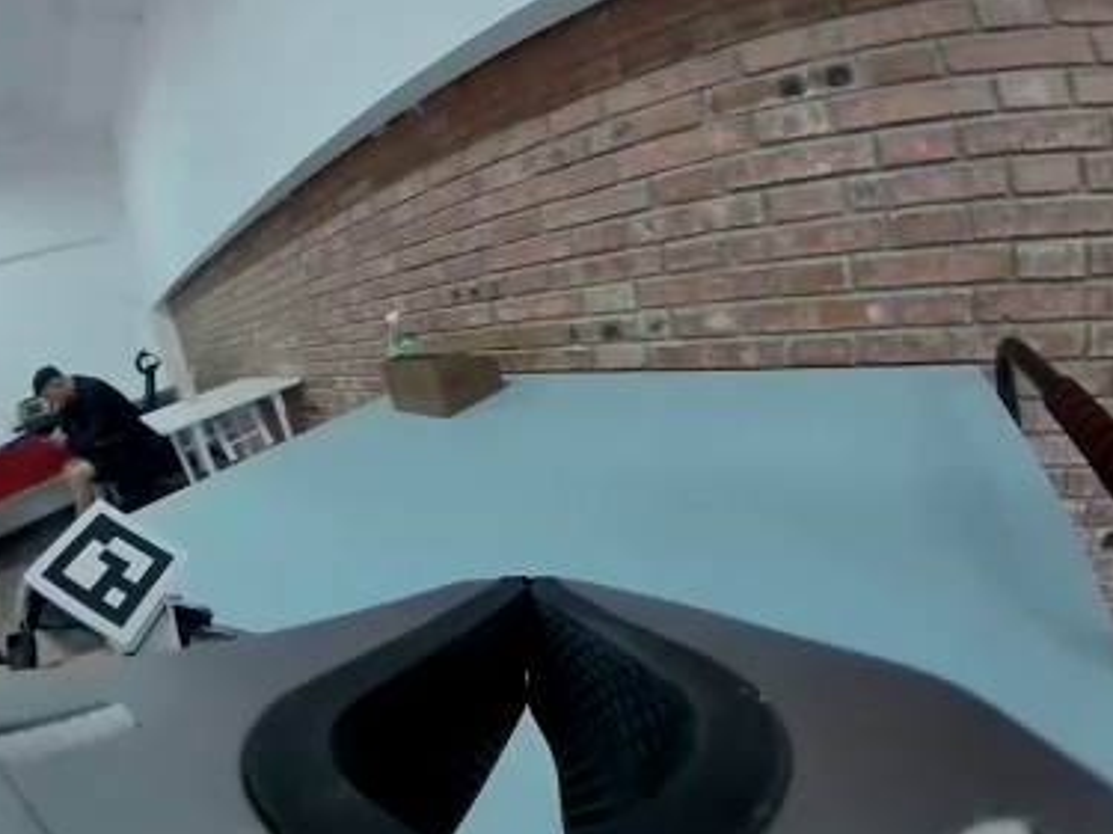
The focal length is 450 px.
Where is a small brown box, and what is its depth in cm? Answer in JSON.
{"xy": [425, 384], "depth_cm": 83.2}
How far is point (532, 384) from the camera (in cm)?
92.2
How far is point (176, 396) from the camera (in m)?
3.089
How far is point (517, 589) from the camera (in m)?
0.099
